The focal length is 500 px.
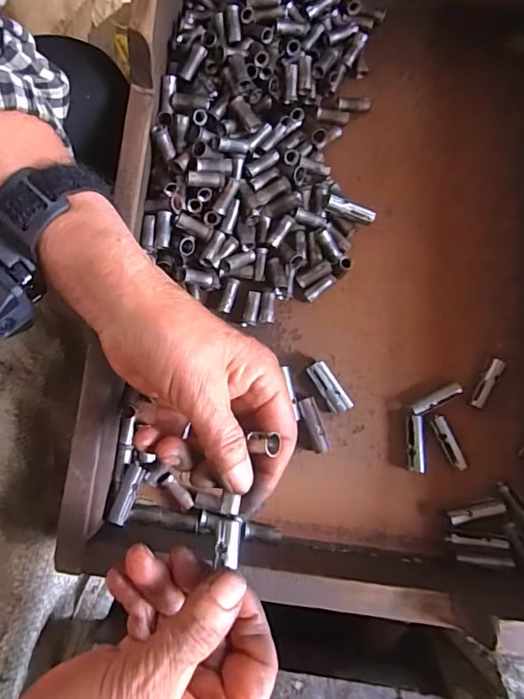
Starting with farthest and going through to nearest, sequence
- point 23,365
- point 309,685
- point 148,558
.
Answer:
1. point 23,365
2. point 309,685
3. point 148,558

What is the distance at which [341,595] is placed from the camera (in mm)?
288

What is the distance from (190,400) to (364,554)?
7.25 inches

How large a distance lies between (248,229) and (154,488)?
0.189m

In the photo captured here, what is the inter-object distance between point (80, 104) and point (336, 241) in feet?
0.655

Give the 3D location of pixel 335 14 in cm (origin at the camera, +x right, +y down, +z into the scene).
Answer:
(5.3, -26.0, 36.7)

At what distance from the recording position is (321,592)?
0.288 metres

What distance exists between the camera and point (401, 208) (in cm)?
37.4

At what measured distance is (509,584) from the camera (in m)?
0.338

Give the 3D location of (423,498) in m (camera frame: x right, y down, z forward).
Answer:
(0.103, 0.095, 0.350)

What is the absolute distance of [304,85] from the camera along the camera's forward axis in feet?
1.141

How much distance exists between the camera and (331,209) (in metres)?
0.349

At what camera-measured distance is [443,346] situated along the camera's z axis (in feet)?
1.194

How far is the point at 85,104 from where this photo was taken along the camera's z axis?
0.313m

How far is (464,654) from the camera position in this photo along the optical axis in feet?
1.068

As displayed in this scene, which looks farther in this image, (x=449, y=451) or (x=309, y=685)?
(x=449, y=451)

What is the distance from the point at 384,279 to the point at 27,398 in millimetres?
267

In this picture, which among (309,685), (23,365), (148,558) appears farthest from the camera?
(23,365)

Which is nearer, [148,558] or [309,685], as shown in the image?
[148,558]

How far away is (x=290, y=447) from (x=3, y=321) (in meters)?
0.165

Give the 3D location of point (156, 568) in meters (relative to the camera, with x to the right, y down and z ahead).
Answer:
(-0.053, 0.101, 0.240)

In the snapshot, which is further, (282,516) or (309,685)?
(282,516)

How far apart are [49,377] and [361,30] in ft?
1.134
